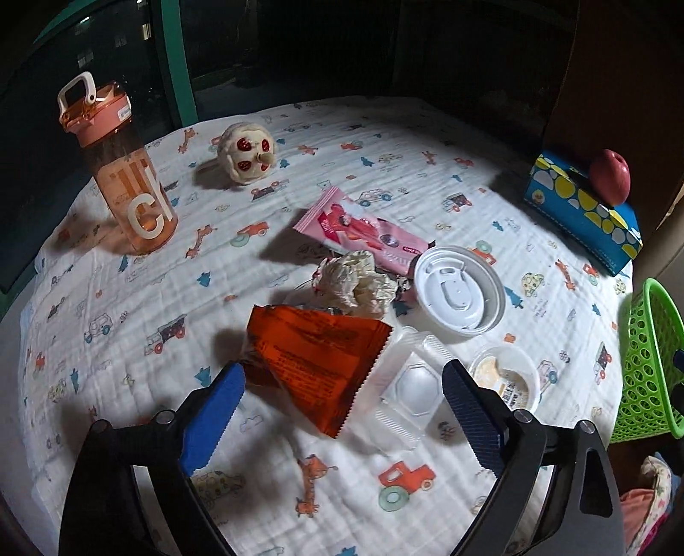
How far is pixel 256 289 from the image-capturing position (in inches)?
9.27

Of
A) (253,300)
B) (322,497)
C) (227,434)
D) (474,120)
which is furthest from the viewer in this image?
(474,120)

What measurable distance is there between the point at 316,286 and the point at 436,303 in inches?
4.39

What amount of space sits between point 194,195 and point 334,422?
1.161ft

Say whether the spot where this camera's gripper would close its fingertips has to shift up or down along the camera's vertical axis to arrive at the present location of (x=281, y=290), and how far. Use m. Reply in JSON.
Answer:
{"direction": "up", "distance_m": 0.035}

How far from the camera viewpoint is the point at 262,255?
25.9cm

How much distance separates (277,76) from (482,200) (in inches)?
18.87

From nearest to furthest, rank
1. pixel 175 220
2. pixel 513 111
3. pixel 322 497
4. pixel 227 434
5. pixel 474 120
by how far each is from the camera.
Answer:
pixel 322 497 < pixel 227 434 < pixel 175 220 < pixel 513 111 < pixel 474 120

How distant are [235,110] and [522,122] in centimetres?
67.6

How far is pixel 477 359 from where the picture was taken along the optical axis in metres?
0.17

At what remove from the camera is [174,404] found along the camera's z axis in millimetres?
171

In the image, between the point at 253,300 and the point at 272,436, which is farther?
the point at 253,300

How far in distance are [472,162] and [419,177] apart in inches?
5.79

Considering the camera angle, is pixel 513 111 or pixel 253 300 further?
pixel 513 111

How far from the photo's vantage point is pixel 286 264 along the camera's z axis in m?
0.26

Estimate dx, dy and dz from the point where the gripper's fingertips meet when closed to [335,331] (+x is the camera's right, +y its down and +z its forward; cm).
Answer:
(-0.3, -1.1, 2.7)

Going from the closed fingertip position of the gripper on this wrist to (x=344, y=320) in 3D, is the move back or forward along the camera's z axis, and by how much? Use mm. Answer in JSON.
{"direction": "forward", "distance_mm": 28}

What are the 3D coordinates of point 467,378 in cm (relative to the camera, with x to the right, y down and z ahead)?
(5.1, 3.6, 9.4)

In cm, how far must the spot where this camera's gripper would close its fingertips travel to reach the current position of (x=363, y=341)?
2.8

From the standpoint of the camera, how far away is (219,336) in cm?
20.8

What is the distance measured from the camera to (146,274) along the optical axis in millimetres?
246

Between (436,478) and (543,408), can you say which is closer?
(436,478)

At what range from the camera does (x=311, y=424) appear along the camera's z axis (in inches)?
6.74

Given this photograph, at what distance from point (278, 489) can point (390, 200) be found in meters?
0.33

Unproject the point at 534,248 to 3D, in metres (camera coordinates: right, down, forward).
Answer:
(0.258, -0.057, 0.279)

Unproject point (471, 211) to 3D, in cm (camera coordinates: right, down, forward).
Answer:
(17.6, -10.7, 31.3)

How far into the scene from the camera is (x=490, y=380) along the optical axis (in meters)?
0.17
